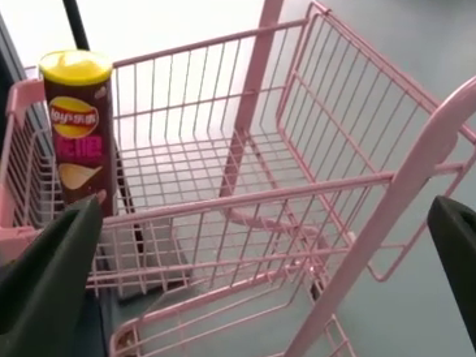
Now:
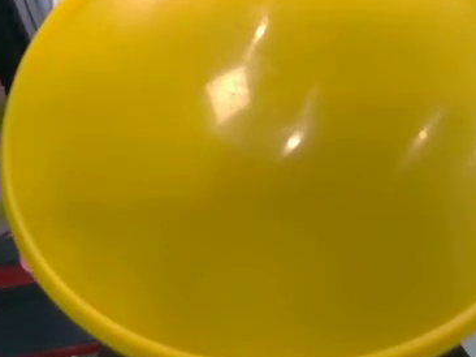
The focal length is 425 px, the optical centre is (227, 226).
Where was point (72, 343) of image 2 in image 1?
out of view
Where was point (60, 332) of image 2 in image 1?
out of view
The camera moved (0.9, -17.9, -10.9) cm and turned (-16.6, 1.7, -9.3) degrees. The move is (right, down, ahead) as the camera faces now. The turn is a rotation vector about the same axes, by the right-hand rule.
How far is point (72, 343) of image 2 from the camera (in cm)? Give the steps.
Match in image 1: out of view, so can't triangulate
Depth ~ 103.1 cm
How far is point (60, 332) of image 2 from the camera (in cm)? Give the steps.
Match in image 1: out of view, so can't triangulate
Depth ~ 103.6 cm
